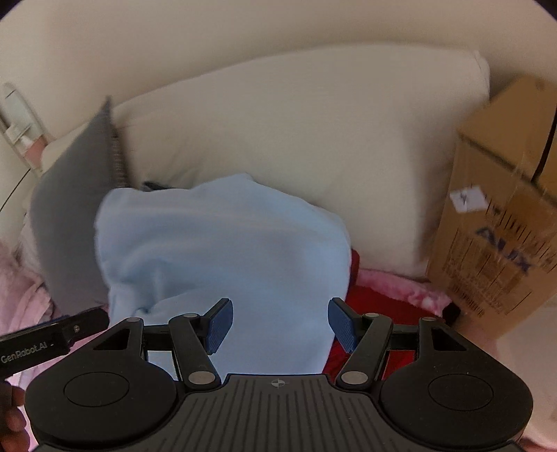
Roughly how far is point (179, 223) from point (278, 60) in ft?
0.77

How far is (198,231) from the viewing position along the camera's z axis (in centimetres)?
23.6

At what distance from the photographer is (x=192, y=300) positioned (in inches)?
8.31

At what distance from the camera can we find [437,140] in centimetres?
22.6

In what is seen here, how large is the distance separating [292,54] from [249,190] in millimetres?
190

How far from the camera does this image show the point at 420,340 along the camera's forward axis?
0.233 feet

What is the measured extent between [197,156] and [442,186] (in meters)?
0.33

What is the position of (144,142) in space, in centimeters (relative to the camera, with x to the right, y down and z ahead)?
(-23.7, -17.6, 39.4)

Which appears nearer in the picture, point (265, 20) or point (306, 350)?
point (306, 350)

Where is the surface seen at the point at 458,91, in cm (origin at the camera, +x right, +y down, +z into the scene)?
(20.1, -16.6, 19.7)

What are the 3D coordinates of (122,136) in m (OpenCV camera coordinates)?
(-0.304, -0.206, 0.411)

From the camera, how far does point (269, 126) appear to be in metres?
0.29

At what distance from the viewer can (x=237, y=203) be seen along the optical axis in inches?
9.93

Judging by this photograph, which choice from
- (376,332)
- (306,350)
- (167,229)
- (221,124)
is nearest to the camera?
(376,332)

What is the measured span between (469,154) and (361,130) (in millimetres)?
126

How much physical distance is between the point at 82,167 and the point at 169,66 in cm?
30.1

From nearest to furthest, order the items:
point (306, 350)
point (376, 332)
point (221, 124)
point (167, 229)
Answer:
point (376, 332) → point (306, 350) → point (167, 229) → point (221, 124)

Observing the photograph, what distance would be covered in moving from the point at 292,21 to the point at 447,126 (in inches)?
12.35

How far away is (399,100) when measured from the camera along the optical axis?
22.5cm

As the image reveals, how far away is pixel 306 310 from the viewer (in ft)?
0.70

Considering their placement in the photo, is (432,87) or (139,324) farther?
(432,87)

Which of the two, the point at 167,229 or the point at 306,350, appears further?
the point at 167,229

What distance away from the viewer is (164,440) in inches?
1.40
